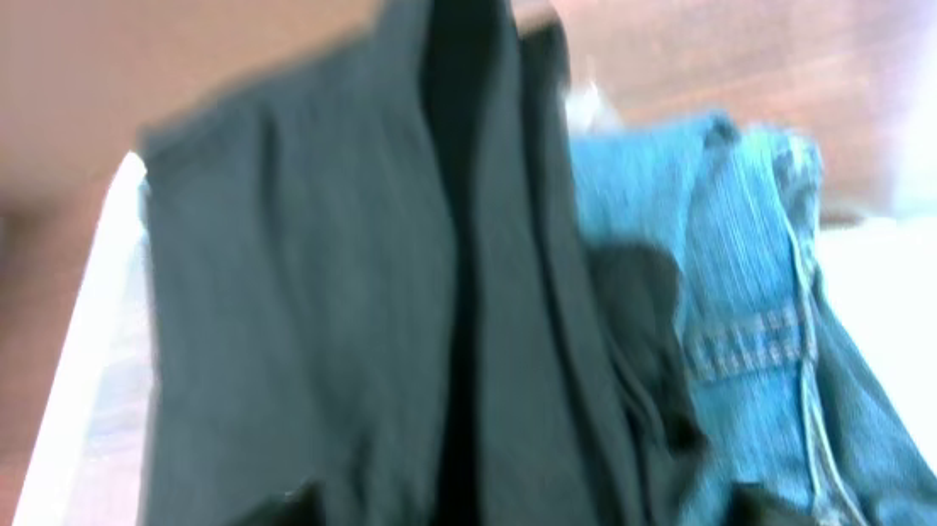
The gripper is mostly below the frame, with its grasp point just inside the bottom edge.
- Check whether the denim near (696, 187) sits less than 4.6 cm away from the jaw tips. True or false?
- False.
